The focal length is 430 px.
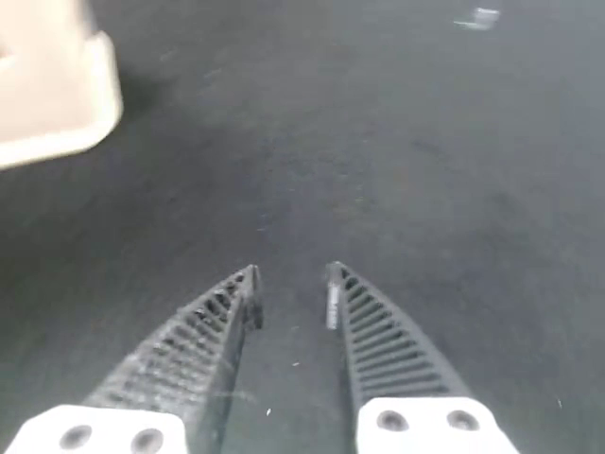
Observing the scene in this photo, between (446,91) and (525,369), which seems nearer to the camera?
(525,369)

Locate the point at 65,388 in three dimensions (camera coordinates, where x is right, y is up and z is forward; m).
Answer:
(-0.094, -0.068, 0.175)

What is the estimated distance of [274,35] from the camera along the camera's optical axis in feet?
0.80

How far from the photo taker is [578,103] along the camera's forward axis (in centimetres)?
23.8

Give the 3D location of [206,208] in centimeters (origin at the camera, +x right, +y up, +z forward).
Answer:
(-4.3, 0.6, 20.6)

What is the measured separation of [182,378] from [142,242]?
0.12 m

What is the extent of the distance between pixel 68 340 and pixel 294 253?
0.10 metres

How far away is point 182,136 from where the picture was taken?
218 mm

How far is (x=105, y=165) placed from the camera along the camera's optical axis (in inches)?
8.28

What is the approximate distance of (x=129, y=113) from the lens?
0.22 metres

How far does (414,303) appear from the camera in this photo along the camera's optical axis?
19.7 centimetres

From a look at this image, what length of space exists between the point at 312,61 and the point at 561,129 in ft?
0.46

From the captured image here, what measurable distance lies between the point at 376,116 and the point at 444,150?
0.130ft

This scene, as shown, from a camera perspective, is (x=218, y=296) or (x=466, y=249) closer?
(x=218, y=296)

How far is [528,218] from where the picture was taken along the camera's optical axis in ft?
0.70

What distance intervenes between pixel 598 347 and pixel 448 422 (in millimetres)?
162

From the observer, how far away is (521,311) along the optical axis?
199 mm

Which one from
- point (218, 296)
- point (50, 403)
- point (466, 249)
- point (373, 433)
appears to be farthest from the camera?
point (466, 249)

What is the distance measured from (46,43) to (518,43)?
0.24 meters

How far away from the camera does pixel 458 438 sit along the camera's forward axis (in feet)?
0.24

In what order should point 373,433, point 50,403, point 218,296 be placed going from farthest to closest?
point 50,403 > point 218,296 > point 373,433

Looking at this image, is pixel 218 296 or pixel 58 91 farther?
pixel 58 91

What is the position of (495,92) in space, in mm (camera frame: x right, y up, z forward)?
(110, 71, 238)
